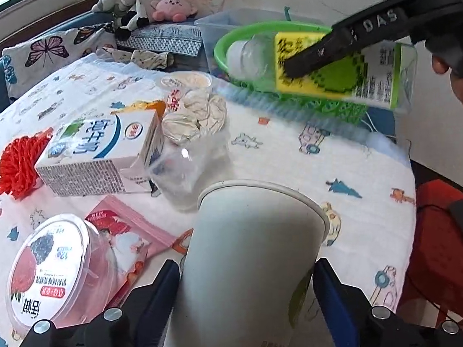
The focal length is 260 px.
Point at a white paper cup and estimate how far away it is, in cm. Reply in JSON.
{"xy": [245, 273], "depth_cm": 9.3}
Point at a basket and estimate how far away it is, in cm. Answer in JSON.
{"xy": [337, 109], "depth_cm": 27.4}
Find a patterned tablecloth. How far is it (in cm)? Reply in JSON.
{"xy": [287, 164], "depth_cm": 22.4}
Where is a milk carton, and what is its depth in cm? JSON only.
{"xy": [102, 152], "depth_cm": 17.4}
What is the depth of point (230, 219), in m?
0.10
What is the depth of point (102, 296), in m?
0.12
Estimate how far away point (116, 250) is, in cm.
14.4
